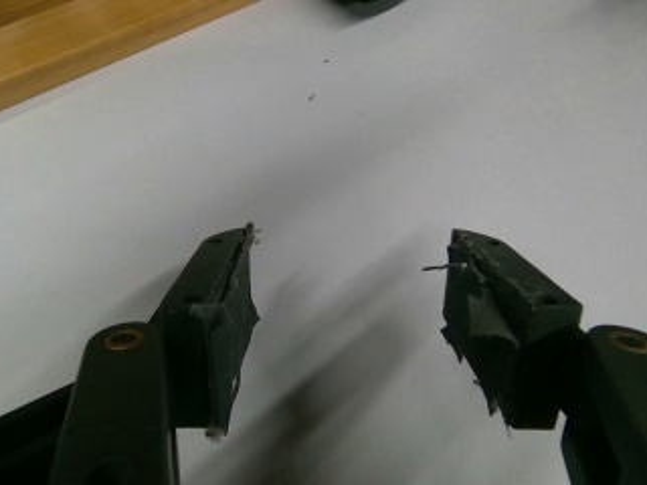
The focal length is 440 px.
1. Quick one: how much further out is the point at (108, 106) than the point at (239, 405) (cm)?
The additional distance from the camera to the point at (108, 106), beyond the point at (239, 405), is 3 cm.
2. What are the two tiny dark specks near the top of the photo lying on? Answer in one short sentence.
They are lying on the white surface.
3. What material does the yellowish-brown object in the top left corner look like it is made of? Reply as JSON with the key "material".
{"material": "wood"}
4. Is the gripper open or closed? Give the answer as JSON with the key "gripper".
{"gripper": "open"}
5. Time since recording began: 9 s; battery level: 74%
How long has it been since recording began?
9 s
